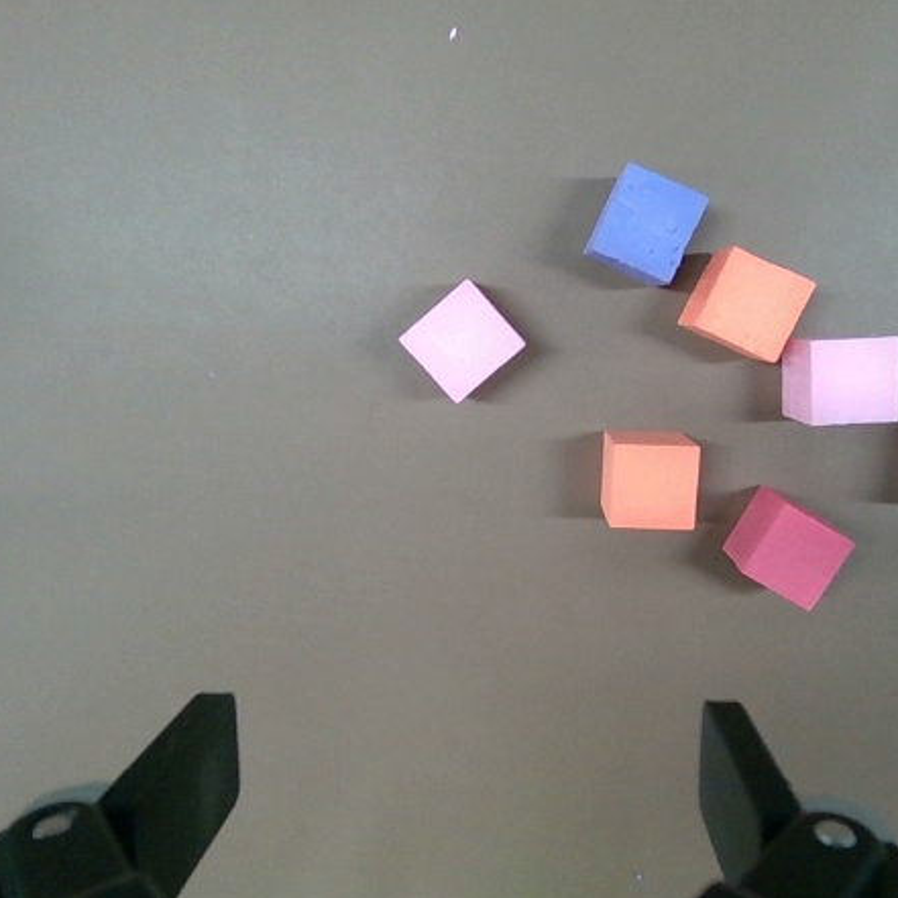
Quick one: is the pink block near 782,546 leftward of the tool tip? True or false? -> false
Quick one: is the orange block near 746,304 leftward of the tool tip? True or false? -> false
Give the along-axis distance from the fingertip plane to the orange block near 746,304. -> 38.4 cm
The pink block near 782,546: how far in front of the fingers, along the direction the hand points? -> 39.8 cm
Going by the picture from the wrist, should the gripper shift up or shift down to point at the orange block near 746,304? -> up
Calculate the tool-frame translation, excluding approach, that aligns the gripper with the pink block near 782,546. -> right 19.8 cm; down 4.6 cm
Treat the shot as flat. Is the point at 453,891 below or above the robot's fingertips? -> below
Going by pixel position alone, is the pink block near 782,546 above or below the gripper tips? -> above
